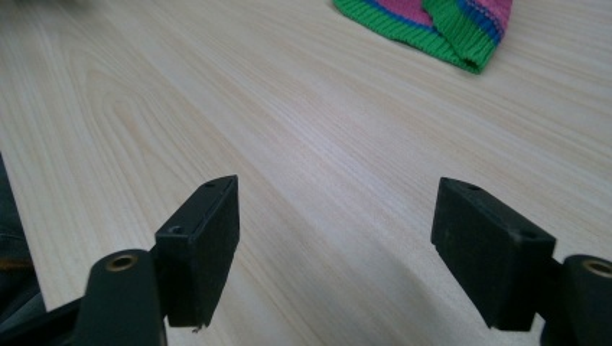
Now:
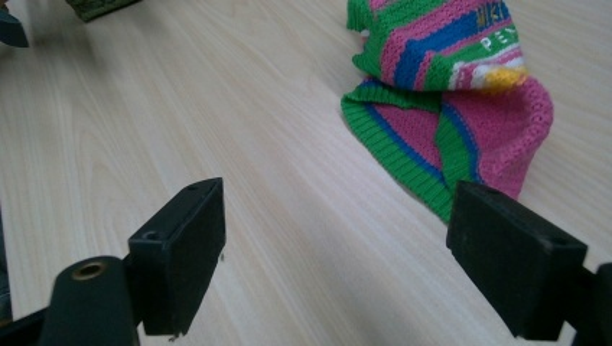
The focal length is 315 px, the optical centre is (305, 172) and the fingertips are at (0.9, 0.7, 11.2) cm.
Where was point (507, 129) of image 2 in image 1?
out of view
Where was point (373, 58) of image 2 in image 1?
out of view
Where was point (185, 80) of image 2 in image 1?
[175, 2]
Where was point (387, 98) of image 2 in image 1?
out of view
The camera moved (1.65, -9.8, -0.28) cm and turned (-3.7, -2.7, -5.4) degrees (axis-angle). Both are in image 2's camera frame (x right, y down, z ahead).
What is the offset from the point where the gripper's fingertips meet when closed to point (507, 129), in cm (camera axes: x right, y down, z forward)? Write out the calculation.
Same point in image 1: out of view, so can't triangulate
Depth by eye ≈ 17.2 cm
Right of the camera = (x − centre x) × depth / focal length = (507 − 305) × 17.2 / 315 = 11.0 cm
Down from the camera = (y − centre y) × depth / focal length = (129 − 172) × 17.2 / 315 = -2.3 cm
Offset = (right, down, depth) − fingertips = (11.0, -2.3, 17.2) − (0.9, 0.7, 11.2) = (10.1, -3.0, 6.0) cm
Between the fingers? no
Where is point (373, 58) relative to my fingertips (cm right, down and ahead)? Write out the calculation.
Same point in image 1: out of view, so can't triangulate
Depth by eye ≈ 21.1 cm
Right of the camera = (x − centre x) × depth / focal length = (373 − 305) × 21.1 / 315 = 4.6 cm
Down from the camera = (y − centre y) × depth / focal length = (58 − 172) × 21.1 / 315 = -7.6 cm
Offset = (right, down, depth) − fingertips = (4.6, -7.6, 21.1) − (0.9, 0.7, 11.2) = (3.7, -8.3, 9.9) cm
Between the fingers? no
